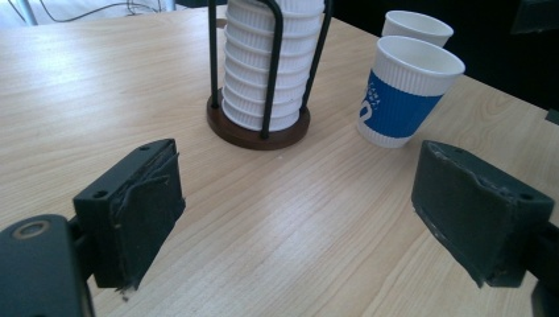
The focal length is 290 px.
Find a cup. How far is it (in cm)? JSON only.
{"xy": [415, 70], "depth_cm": 23.4}
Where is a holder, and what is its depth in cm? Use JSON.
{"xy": [264, 140], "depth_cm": 26.2}
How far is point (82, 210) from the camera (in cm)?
6.3
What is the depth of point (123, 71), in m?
0.329
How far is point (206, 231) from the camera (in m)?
0.198
